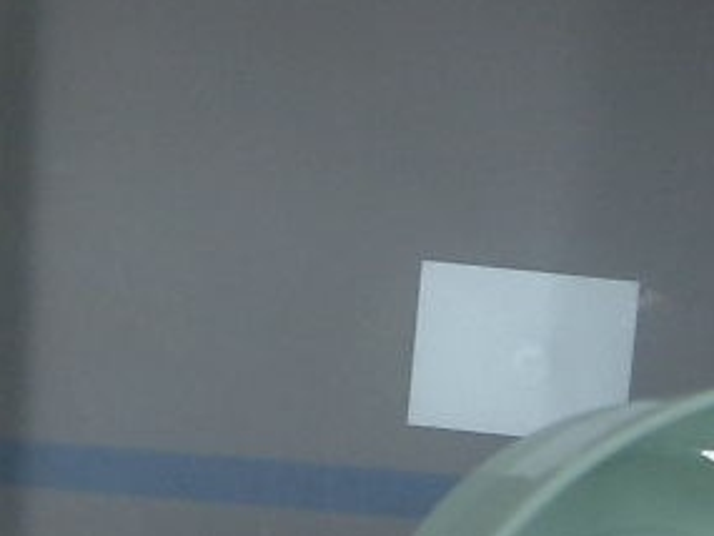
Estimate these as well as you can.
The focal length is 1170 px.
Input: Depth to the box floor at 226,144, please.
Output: about 23.9 centimeters
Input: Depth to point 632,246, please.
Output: about 24.4 centimeters
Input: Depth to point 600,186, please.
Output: about 24.3 centimeters
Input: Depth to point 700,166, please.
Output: about 24.3 centimeters
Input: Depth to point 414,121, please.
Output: about 24.0 centimeters
